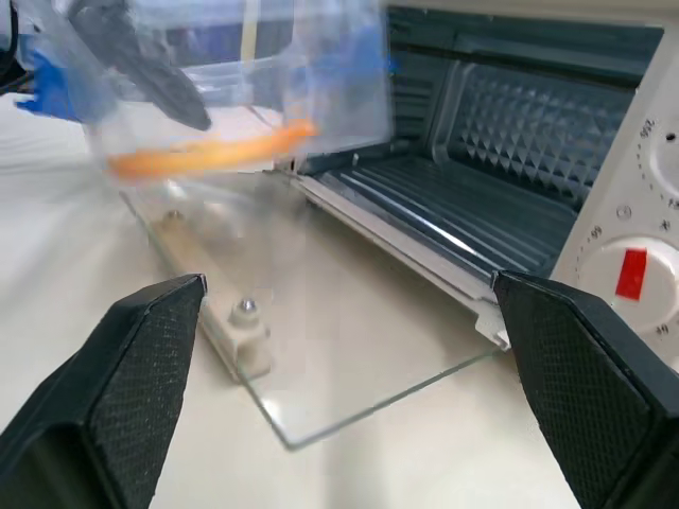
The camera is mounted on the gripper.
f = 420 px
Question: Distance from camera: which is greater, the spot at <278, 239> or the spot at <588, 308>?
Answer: The spot at <278, 239>

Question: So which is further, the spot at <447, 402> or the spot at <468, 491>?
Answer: The spot at <447, 402>

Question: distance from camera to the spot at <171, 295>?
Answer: 83 mm

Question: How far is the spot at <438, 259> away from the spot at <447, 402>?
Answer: 102 mm

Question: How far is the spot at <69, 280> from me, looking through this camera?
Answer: 273 mm

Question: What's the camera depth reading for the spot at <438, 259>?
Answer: 282 mm

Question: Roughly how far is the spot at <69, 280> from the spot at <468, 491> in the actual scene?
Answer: 263 mm

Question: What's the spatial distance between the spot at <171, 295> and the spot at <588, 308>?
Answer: 77 mm

